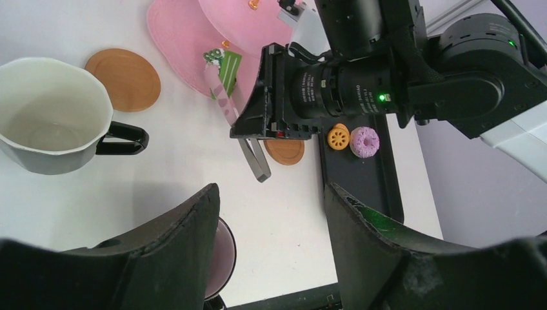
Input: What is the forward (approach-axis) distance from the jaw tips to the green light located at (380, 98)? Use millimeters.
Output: 101
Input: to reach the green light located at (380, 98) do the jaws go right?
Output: Yes.
